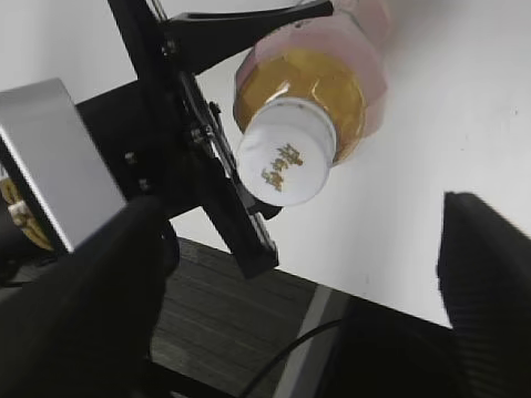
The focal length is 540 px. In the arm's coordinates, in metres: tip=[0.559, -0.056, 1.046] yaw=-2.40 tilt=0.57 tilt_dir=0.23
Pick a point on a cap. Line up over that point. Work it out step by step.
Cap: at (287, 160)
Spot straight below the gripper: (497, 101)
Error right in the image ≈ -0.026 m
Error up in the image ≈ 0.007 m (measured in the arm's xy plane; from this camera angle, the point appears below the landing spot)
Image right, in the arm's axes = (cos(yaw), sin(yaw)) = (cos(-2.40), sin(-2.40)) = (-0.737, -0.675)
Image up, in the arm's axes = (-sin(yaw), cos(yaw)) = (0.675, -0.737)
Move = error right × image right + error up × image up = -0.026 × (-0.737, -0.675) + 0.007 × (0.675, -0.737) = (0.024, 0.012) m
Target = tip + move = (0.559, -0.056) + (0.024, 0.012) = (0.583, -0.044) m
Length of the move = √(0.024² + 0.012²) = 0.027 m
Lined up to begin with (within 0.02 m)? 0.027 ≥ 0.02, so no
